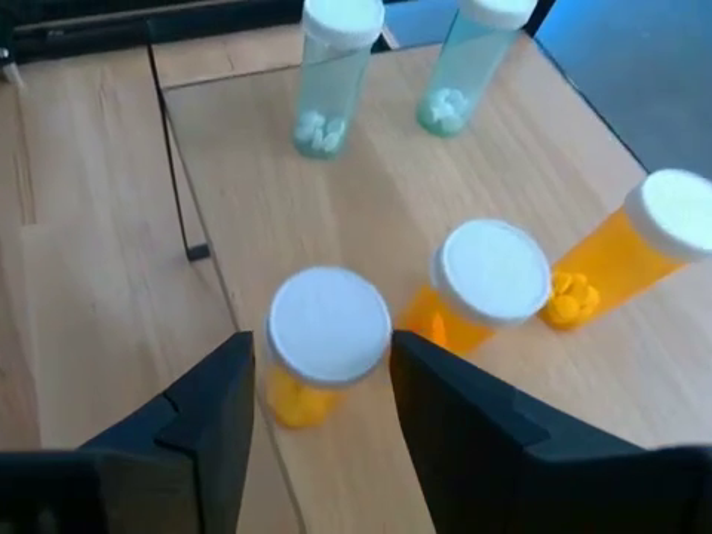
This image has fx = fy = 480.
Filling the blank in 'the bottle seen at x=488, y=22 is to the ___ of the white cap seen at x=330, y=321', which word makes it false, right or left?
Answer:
left
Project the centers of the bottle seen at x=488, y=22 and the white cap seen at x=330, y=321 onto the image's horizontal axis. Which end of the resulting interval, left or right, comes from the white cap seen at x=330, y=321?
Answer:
left
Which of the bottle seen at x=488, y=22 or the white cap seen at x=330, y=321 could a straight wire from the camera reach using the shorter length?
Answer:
the white cap
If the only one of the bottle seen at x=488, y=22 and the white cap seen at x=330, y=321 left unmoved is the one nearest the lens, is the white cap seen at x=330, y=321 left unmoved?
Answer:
yes
